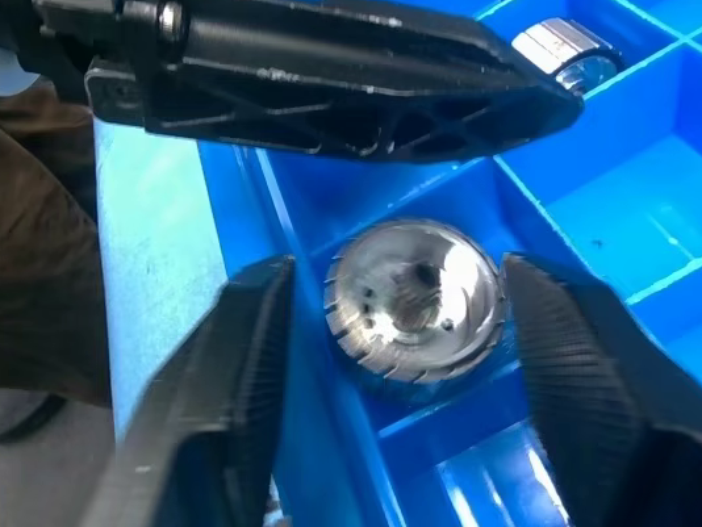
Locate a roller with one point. (413, 296)
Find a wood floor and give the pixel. not in view
